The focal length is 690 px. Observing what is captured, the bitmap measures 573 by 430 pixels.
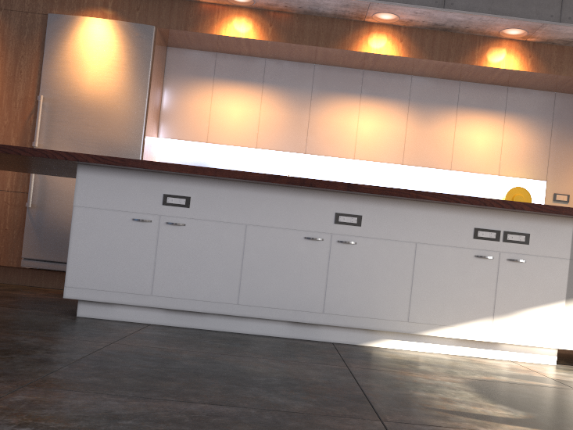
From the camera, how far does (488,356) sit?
4185mm

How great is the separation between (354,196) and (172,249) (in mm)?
1137

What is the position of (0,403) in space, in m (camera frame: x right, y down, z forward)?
(-0.77, 0.51, 1.87)

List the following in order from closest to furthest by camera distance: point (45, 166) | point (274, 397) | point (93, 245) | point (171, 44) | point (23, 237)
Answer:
point (274, 397), point (93, 245), point (45, 166), point (23, 237), point (171, 44)

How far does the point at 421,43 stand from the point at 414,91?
626 mm

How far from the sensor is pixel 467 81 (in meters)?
6.94

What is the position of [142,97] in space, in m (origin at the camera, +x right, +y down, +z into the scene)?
(-1.28, -1.05, 6.31)

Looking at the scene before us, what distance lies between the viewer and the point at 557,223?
4187 mm

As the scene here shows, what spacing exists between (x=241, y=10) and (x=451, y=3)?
187 centimetres

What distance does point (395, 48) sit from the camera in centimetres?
640

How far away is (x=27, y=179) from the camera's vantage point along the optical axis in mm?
6297

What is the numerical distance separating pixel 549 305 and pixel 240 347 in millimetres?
1950

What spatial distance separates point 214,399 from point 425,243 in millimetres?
2291

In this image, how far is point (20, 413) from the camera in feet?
5.82

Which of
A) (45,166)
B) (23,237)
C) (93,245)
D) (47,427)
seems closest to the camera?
(47,427)

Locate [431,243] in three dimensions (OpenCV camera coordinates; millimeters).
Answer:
(883, 173, 4174)

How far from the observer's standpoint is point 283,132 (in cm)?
689

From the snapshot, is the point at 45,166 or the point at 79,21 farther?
the point at 79,21

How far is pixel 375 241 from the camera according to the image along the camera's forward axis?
13.7ft

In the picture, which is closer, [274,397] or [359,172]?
[274,397]

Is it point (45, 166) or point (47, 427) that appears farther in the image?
point (45, 166)

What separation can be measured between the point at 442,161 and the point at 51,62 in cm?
378

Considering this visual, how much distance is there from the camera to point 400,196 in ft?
13.3
